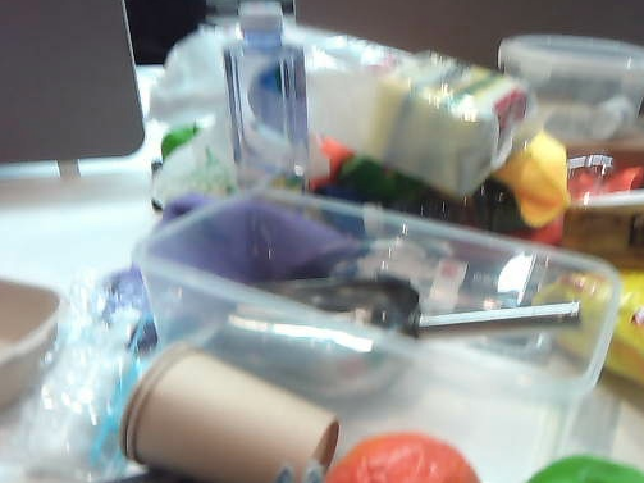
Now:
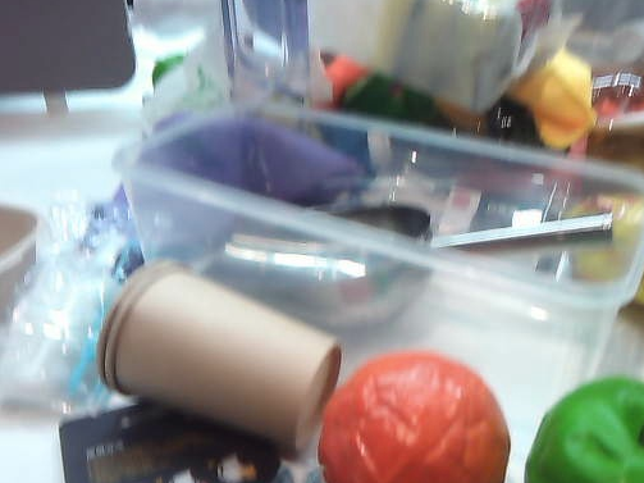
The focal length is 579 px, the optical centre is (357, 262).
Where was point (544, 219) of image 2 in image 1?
[524, 293]
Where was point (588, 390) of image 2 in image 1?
[556, 469]
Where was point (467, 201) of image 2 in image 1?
[455, 272]
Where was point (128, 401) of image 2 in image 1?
[142, 469]
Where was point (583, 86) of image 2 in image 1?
[558, 168]
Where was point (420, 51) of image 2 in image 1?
[410, 140]
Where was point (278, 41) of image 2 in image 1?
[280, 131]
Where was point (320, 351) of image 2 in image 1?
[320, 428]
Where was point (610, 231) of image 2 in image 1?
[577, 317]
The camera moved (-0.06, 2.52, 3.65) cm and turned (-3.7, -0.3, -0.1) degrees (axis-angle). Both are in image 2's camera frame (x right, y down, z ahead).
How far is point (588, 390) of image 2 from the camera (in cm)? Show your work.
In image 1: (556, 469)
Lens distortion: small
With the camera's turn undone = (556, 469) rotated by (3.7, 0.3, 0.1) degrees = (555, 428)
Shift in y = 428 - 390 = 38 px
Pixels from centre = 428 - 262 = 166 px
Depth = (focal length · move down - pixels from centre · move ahead) / shift = (579 · 2.52 - 166 · 3.65) / 38 = (1459.08 - 605.9) / 38 = 853.18 / 38 = 22.5 cm
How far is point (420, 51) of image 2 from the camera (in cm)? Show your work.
In image 1: (410, 140)
Lens distortion: small
With the camera's turn undone = (410, 140) rotated by (3.7, 0.3, 0.1) degrees = (414, 100)
Shift in y = 100 - 51 = 49 px
Pixels from centre = 100 - 262 = -162 px
Depth = (focal length · move down - pixels from centre · move ahead) / shift = (579 · 2.52 - (-162) · 3.65) / 49 = (1459.08 - (-591.3)) / 49 = 2050.38 / 49 = 41.8 cm
